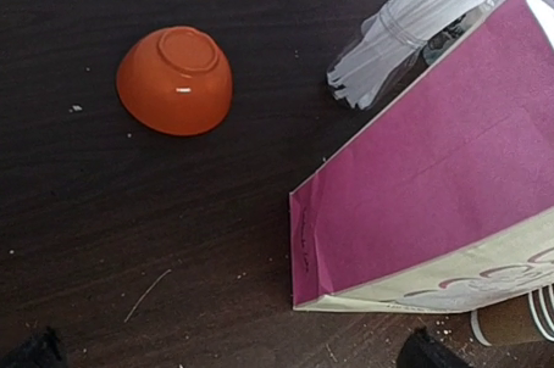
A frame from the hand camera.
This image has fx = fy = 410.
Determine the physical width of the upturned orange bowl.
A. 252 millimeters
B. 383 millimeters
C. 109 millimeters
D. 166 millimeters
Answer:
C
If I'm looking through this camera, how far away is the cups?
A. 142 millimeters
B. 285 millimeters
Answer:
B
